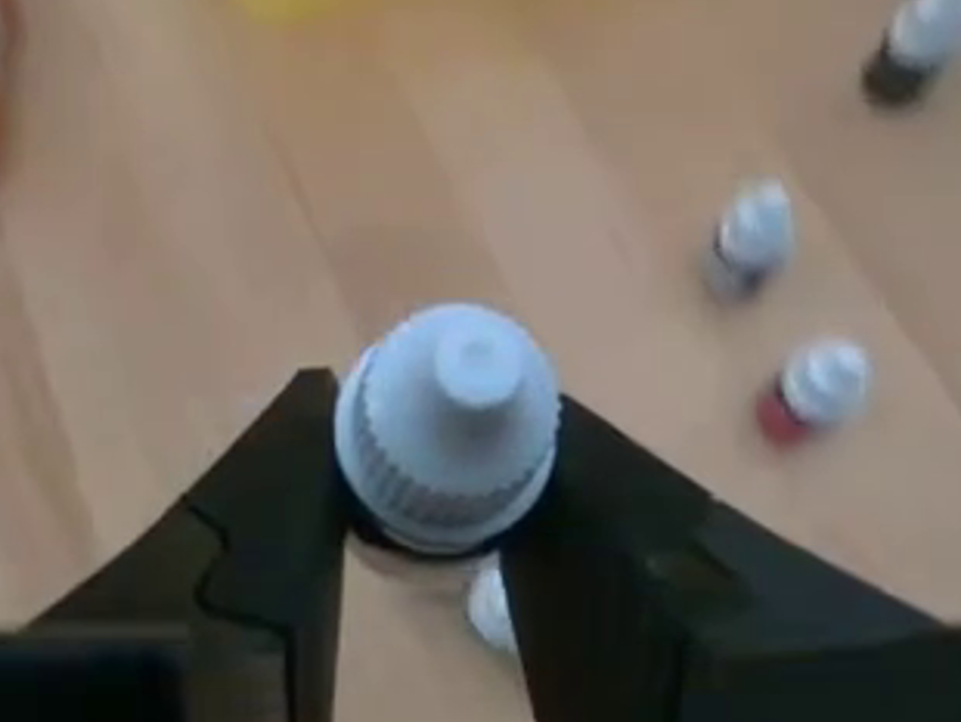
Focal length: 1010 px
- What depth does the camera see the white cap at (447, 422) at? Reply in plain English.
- Measured from the camera, the white cap at (447, 422) is 7.8cm away.
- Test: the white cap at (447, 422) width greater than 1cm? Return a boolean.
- True
